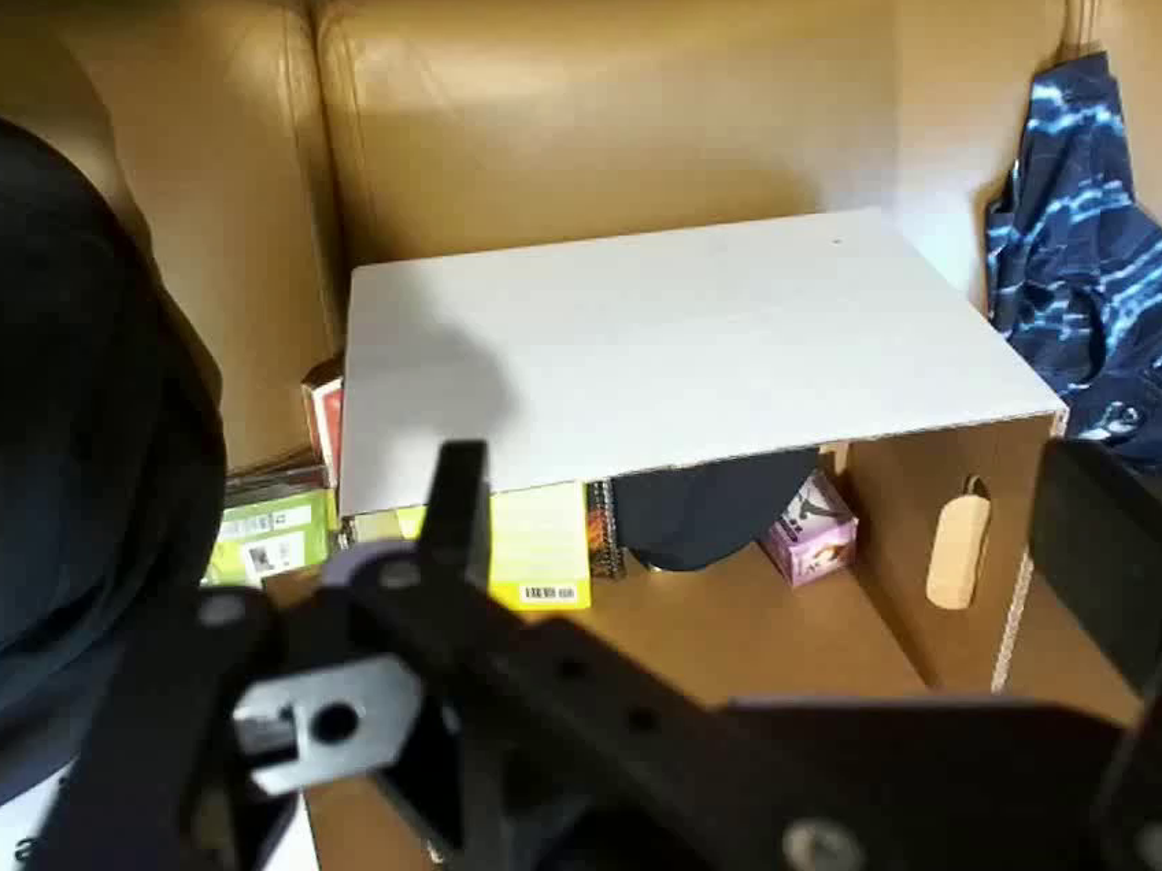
[request] If the fingers spread to 3.2 centimeters, is the small purple box @ (x=814, y=533) narrow enough for them? Write 1 for yes and 0 for no.
[reply] 0
[request] In the picture, is the blue patterned cloth @ (x=1109, y=284) further left or further right than the small purple box @ (x=814, y=533)?
[reply] right
[request] What vertical direction in the picture is the blue patterned cloth @ (x=1109, y=284) from the yellow packet, up or down?
[reply] up
[request] Toward the yellow packet: must the small purple box @ (x=814, y=533) shift left or right in the frame?
[reply] left
[request] The blue patterned cloth @ (x=1109, y=284) remains still. In the picture, must the small purple box @ (x=814, y=533) travel down or up to get to it?
[reply] up
